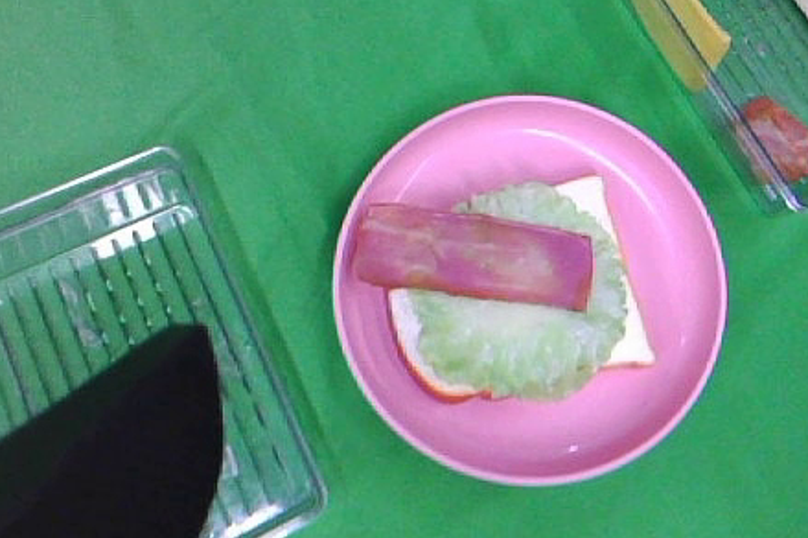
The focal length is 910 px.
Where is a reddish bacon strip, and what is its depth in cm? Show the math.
Position in the image: (409, 247)
Edges: (357, 241), (591, 269)
Span in the image = √((591 − 357)² + (269 − 241)²) = 236 px
Actual span ≈ 12.4 cm
Depth = focal length × actual span ÷ span in the image = 910 × 12.4 ÷ 236 = 47.8 cm
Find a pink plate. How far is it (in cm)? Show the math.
Position in the image: (483, 146)
Edges: (334, 290), (726, 290)
Span in the image = 726 − 334 = 392 px
Actual span ≈ 20.8 cm
Depth = focal length × actual span ÷ span in the image = 910 × 20.8 ÷ 392 = 48.3 cm
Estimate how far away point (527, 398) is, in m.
0.468
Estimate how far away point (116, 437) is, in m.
0.091
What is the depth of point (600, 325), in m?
0.480
